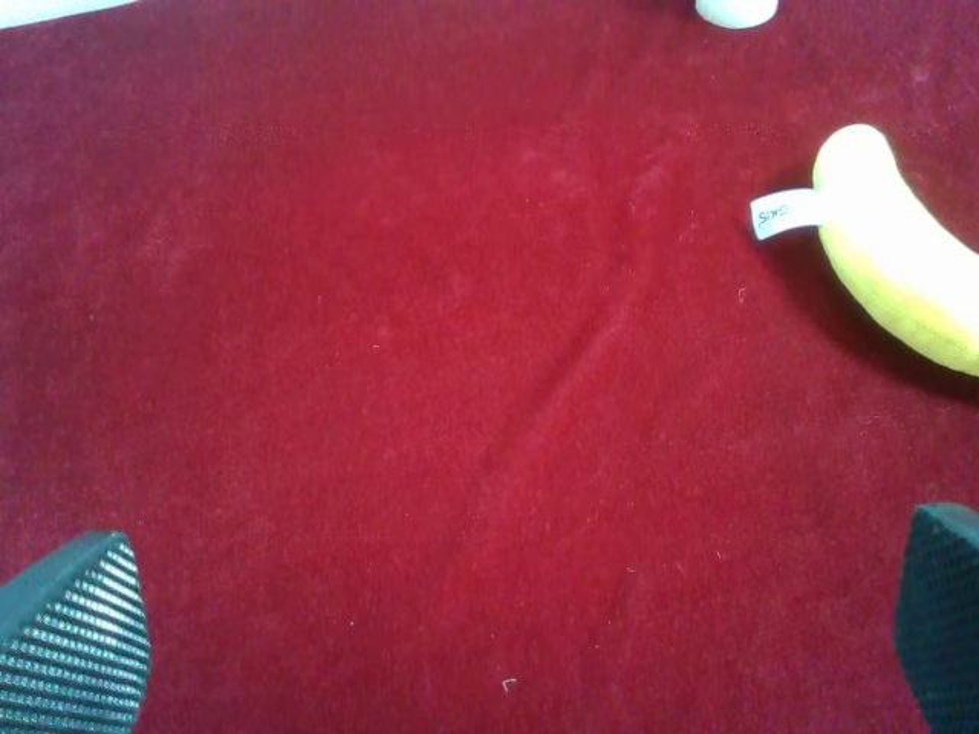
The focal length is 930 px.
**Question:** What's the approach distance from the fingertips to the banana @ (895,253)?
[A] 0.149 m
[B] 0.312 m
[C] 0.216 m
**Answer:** [B]

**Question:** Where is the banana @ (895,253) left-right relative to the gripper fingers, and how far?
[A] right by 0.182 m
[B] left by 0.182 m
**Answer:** [A]

